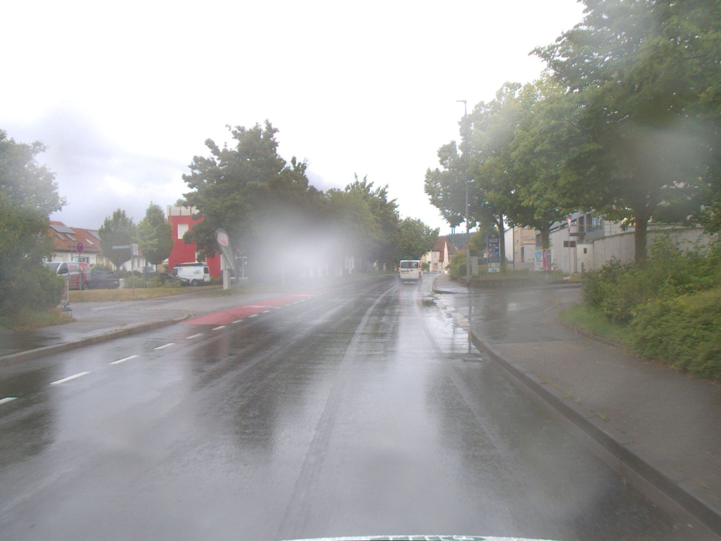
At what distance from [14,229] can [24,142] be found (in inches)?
527

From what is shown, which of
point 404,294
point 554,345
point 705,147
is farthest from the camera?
point 404,294

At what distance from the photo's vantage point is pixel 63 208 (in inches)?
1131

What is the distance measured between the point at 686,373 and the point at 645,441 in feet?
12.1

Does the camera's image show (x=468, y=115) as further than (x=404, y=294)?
No

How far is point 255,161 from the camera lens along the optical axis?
42427 millimetres

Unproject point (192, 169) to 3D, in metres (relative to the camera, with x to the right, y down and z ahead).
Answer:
(-10.11, -5.82, 44.23)

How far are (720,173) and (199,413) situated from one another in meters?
14.6

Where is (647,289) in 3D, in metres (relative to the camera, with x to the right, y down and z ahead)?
(5.83, 0.36, 14.54)

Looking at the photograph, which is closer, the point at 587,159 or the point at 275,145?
the point at 587,159

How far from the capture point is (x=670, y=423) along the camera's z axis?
6381 millimetres

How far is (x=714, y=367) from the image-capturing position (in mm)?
8555

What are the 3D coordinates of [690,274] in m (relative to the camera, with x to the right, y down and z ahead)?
(5.58, 0.07, 12.09)

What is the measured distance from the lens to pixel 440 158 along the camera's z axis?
143 ft

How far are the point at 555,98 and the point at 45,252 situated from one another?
12051 millimetres

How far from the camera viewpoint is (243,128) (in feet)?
142

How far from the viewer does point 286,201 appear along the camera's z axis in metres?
43.7

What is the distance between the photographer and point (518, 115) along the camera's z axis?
37.8 m

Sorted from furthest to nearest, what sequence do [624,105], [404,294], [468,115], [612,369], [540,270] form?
[404,294] → [468,115] → [540,270] → [624,105] → [612,369]

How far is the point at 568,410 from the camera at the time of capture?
764cm

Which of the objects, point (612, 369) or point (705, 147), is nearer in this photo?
point (612, 369)

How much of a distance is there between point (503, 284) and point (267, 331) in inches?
536

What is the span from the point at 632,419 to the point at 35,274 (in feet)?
46.7
